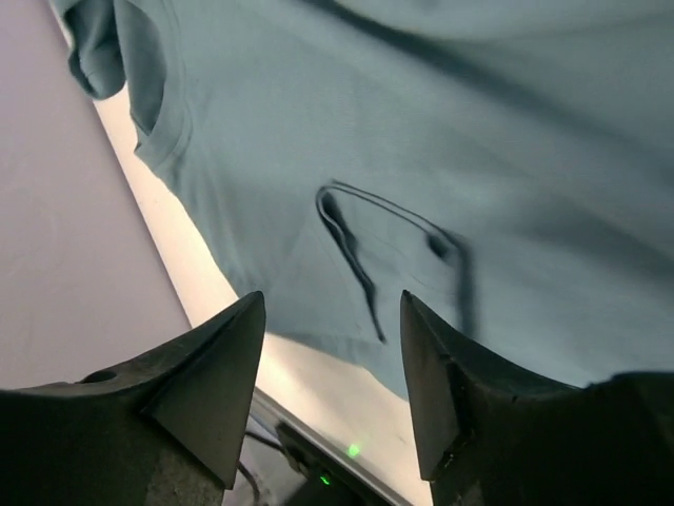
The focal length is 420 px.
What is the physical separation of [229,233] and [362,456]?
22.9 cm

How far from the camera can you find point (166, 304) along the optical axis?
1.909ft

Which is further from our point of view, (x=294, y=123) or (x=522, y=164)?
(x=294, y=123)

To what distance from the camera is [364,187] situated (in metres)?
0.203

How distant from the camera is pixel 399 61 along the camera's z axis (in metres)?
0.147

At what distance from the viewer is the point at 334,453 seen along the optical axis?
0.412 metres

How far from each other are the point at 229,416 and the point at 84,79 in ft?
0.969

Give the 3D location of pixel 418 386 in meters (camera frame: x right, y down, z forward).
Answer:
(0.019, 0.035, 0.106)

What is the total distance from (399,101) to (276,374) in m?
0.338

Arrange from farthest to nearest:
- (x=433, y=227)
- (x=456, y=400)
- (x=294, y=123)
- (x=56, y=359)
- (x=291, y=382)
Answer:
(x=56, y=359), (x=291, y=382), (x=294, y=123), (x=433, y=227), (x=456, y=400)

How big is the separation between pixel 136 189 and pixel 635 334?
1.612ft

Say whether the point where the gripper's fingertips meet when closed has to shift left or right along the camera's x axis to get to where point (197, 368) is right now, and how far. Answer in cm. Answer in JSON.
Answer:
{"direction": "left", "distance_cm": 2.4}

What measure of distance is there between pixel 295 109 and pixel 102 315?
449 mm

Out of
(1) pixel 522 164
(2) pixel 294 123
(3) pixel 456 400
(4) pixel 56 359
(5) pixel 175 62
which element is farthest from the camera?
(4) pixel 56 359

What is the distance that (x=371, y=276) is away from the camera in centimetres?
23.3

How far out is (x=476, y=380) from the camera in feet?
0.240

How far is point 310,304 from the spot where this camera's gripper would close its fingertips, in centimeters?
15.2

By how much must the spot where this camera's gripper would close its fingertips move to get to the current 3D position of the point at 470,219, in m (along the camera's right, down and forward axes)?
(0.056, -0.031, 0.020)

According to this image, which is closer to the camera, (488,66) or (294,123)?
(488,66)

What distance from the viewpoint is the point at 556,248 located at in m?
0.148

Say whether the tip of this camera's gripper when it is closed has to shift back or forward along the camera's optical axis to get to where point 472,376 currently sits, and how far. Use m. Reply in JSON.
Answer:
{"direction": "back", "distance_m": 0.074}

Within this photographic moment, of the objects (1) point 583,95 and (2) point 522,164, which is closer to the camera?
(1) point 583,95

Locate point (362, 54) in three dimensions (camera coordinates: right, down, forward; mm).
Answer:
(6, -74, 155)

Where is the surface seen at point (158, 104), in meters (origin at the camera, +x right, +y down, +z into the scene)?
(-0.141, -0.110, 0.309)

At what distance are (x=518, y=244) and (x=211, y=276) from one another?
1.121 feet

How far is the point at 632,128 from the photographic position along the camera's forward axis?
0.376ft

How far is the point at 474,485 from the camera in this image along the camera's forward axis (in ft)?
0.219
